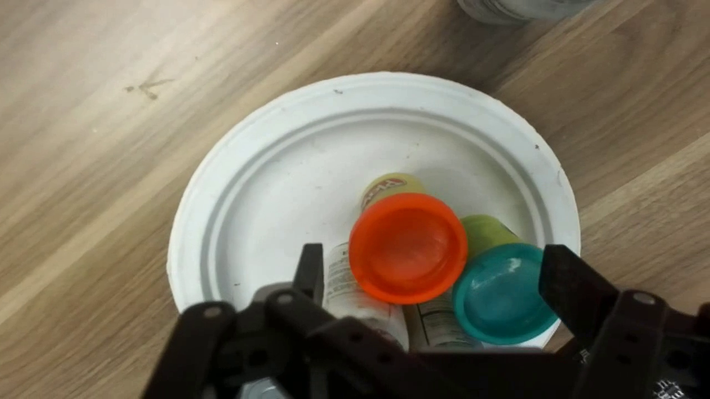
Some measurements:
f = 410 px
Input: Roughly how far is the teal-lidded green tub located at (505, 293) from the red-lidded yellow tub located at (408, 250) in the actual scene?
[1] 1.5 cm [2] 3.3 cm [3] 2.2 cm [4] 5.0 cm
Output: 4
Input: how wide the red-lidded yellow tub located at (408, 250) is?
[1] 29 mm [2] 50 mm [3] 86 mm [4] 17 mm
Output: 2
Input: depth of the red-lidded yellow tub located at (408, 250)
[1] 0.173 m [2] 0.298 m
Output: 1
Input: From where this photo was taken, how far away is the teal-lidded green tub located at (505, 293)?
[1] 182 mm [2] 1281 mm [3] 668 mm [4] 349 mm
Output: 1
